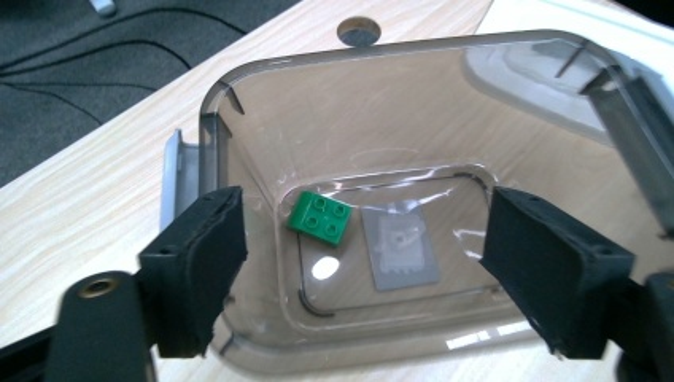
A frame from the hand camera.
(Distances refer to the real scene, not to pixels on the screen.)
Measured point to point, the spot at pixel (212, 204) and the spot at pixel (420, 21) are 39 centimetres apart.
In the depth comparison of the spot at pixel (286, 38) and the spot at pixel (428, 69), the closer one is the spot at pixel (428, 69).
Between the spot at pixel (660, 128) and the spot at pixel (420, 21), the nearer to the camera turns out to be the spot at pixel (660, 128).
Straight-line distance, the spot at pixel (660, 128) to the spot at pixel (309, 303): 24 centimetres.
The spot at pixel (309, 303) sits 26 centimetres from the camera.
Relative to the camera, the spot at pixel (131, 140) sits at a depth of 33 centimetres.
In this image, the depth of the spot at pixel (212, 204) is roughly 9 centimetres.
